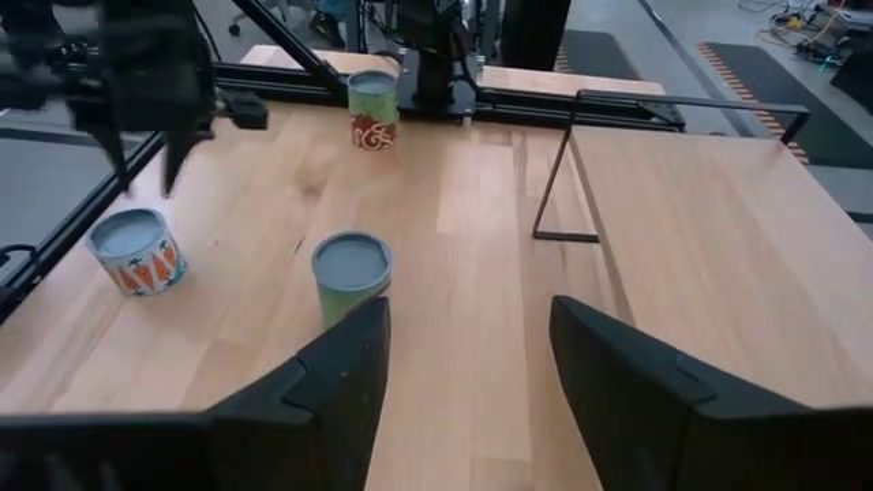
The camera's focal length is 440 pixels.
Question: Counting items across the picture from one side, which side, left or right, should you count from for the green can located at [371, 83] to be counted after the carrot can located at [131, 244]?
Answer: Left.

Question: In a horizontally flipped copy of this image, which side of the carrot can located at [131, 244] would the green can located at [371, 83] be on, left or right?
Answer: Left.

